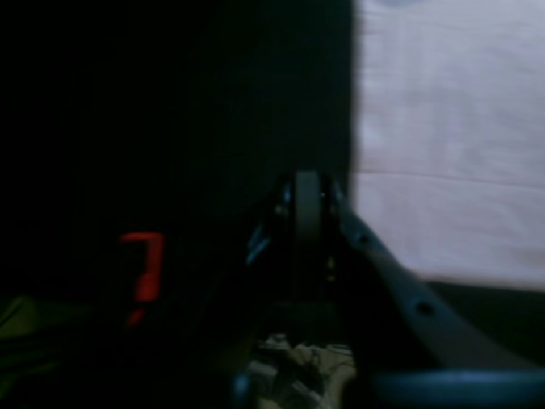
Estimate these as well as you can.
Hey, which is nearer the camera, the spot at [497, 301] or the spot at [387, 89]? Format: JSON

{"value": "spot at [497, 301]"}

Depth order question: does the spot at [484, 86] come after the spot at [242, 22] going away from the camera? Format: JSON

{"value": false}

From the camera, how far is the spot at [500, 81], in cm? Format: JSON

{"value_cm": 27.3}

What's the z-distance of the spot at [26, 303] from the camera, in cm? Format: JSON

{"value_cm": 28.7}

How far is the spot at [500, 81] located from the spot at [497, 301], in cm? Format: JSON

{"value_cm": 20.4}

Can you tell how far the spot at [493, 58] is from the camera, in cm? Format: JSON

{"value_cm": 28.1}

